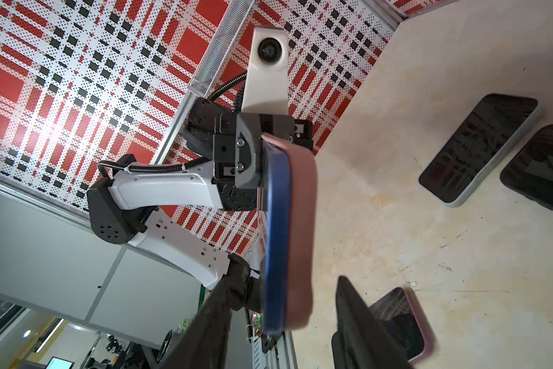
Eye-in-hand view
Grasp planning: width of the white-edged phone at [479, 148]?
About 72mm across.

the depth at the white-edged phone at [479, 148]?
300mm, roughly.

